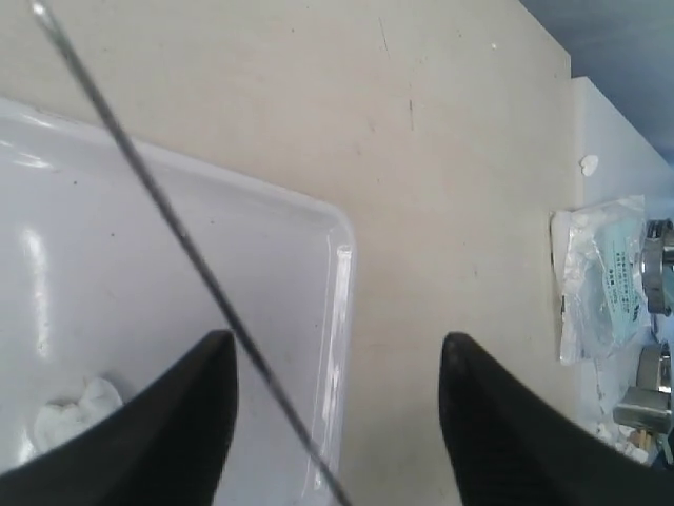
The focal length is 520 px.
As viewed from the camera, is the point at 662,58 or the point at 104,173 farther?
the point at 662,58

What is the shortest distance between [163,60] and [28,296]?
12.1 centimetres

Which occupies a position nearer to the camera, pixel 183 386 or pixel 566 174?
pixel 183 386

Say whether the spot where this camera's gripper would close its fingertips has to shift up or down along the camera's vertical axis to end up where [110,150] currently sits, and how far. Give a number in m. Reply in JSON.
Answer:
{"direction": "up", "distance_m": 0.065}

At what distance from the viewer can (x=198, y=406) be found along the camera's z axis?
0.295 ft

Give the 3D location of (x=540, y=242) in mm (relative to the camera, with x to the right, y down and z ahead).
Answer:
(257, 16, 654)

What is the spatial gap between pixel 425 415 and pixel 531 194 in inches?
13.02

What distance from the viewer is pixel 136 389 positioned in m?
0.226

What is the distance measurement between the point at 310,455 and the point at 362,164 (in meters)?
0.193

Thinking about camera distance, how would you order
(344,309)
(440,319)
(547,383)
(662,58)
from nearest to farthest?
(344,309), (440,319), (547,383), (662,58)

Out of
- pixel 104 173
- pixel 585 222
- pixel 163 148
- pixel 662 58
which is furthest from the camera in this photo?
pixel 662 58

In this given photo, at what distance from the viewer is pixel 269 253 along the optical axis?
0.950 feet

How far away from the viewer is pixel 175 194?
244 mm

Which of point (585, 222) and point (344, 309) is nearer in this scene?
point (344, 309)

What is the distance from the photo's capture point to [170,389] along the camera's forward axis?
0.088m

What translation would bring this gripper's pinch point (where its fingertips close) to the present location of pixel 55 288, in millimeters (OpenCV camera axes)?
(-110, -9, 83)

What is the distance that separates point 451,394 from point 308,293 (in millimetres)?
209

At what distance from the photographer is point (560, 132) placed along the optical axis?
2.401 feet

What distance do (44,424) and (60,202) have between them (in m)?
0.084

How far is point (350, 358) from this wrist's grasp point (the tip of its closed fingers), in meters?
0.231

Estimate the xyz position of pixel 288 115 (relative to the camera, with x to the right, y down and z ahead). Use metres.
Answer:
(-0.029, -0.069, 0.311)

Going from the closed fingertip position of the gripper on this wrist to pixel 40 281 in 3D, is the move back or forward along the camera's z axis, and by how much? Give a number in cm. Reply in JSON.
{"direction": "forward", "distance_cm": 7.9}

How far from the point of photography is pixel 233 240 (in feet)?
0.885

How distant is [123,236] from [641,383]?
1.152m

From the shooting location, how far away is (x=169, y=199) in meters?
0.242

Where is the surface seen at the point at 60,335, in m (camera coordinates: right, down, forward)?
(-0.107, 0.041, 0.203)

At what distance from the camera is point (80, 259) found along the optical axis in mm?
210
